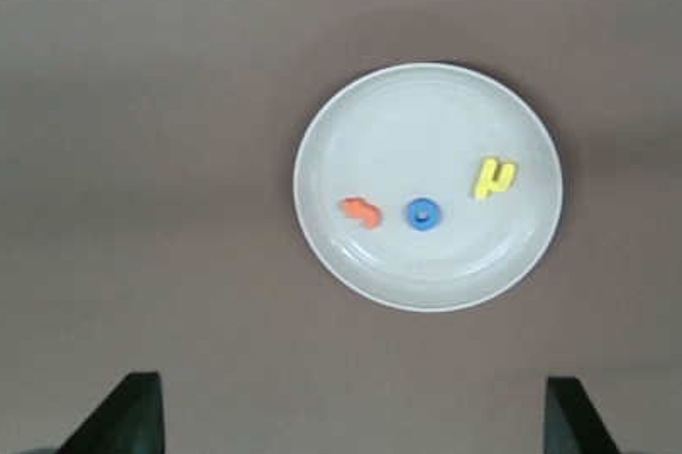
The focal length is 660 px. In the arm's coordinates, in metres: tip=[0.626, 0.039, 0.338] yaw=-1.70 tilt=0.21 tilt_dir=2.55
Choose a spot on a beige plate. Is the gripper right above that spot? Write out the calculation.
Beige plate: pixel (417, 109)
Where the gripper would land: (427, 99)
Error right in the picture ≈ -0.007 m
Error up in the picture ≈ -0.008 m
Picture right, in the arm's axes = (cos(yaw), sin(yaw)) = (cos(-1.70), sin(-1.70)) = (-0.129, -0.992)
Picture up, in the arm's axes = (-sin(yaw), cos(yaw)) = (0.992, -0.129)
Move = error right × picture right + error up × picture up = -0.007 × (-0.129, -0.992) + (-0.008) × (0.992, -0.129) = (-0.007, 0.008) m
New position = tip + move = (0.626, 0.039) + (-0.007, 0.008) = (0.619, 0.047) m
Length of the move = √((-0.007)² + 0.008²) = 0.011 m
Lined up (within 0.02 m)? 0.011 < 0.02, so yes
